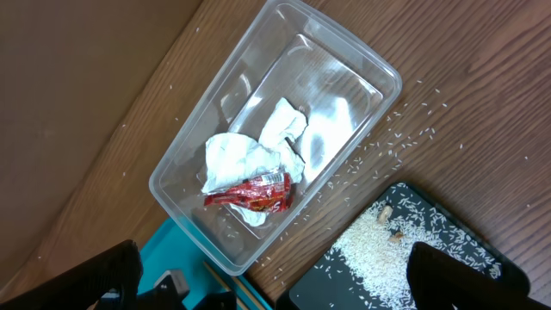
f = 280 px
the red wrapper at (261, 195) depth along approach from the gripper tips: 0.28 meters.
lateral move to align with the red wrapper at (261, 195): Left: 0.02 meters.
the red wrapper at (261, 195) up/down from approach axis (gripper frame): Down: 0.16 meters.
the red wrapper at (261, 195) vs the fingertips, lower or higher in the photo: Higher.
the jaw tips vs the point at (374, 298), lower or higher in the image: Higher.
